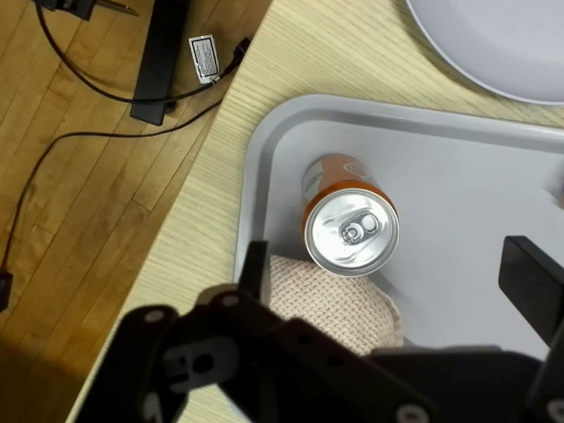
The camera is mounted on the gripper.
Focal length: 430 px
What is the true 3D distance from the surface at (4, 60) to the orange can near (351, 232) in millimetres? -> It comes to 1104 mm.
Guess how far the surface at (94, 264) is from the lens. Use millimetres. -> The camera is 1185 mm from the surface at (94, 264).
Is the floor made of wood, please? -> Yes, it looks like wood.
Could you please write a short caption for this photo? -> A robot gripper's view of a can and a woven beige item on a tray.
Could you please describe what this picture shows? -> A view past black gripper parts shows a drink can and a beige textured cloth item on a grey tray, which sits on a light wood table beside a wooden floor with black cables.
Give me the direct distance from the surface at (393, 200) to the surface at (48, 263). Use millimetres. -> About 1117 mm apart.
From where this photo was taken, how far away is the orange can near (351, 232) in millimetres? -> The orange can near (351, 232) sits about 242 mm away.
